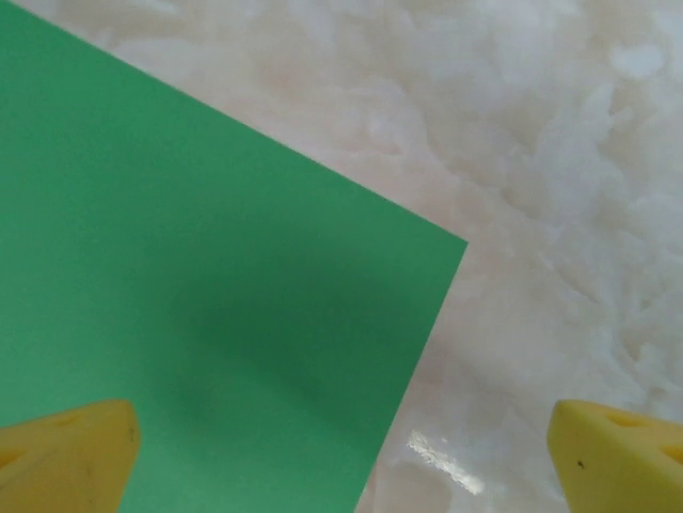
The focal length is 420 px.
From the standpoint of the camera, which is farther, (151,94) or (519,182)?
(519,182)

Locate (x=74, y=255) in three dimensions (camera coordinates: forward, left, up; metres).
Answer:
(0.133, 0.086, 0.002)

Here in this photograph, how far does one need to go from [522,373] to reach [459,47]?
0.131 meters

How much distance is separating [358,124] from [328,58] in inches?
1.07

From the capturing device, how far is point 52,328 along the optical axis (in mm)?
130

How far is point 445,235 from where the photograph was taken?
15.9cm

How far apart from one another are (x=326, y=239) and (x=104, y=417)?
88mm

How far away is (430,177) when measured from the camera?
0.159 metres

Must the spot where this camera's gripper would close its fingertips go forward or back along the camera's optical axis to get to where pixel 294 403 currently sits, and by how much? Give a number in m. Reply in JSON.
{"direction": "forward", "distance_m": 0.050}

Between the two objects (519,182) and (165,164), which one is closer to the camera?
(165,164)

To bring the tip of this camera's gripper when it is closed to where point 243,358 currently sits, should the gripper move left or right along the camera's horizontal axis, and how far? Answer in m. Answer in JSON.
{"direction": "left", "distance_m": 0.034}

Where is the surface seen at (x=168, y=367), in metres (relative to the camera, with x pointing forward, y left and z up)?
(0.136, 0.057, -0.035)

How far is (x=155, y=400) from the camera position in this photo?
13.4 cm

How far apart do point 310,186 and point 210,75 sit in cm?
5.2

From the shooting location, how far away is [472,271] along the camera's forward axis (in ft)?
0.524

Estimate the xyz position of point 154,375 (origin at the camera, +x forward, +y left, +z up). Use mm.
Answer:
(135, 61, -37)

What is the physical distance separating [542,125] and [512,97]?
17 millimetres

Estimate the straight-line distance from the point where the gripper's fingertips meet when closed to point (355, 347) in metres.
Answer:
0.056

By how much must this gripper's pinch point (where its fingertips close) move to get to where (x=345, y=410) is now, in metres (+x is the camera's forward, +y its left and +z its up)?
(0.053, -0.001, -0.017)

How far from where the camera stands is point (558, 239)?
0.168 meters

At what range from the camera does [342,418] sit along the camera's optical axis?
5.73 inches

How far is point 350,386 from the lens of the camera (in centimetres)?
14.7

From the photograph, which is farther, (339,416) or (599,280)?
(599,280)

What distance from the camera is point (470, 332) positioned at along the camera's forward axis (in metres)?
0.157

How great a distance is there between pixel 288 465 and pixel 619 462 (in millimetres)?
102
